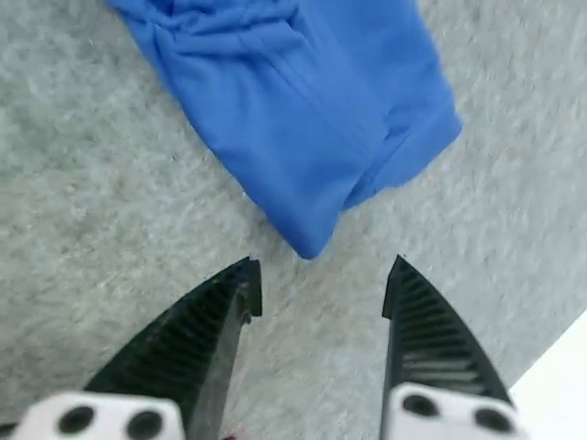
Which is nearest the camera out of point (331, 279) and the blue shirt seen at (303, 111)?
the blue shirt seen at (303, 111)
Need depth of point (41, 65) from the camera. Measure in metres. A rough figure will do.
0.16 metres
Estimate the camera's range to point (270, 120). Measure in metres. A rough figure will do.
0.19 metres
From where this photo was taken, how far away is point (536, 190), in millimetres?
334 millimetres
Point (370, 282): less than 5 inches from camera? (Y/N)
N
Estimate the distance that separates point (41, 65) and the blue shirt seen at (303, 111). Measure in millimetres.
107 millimetres
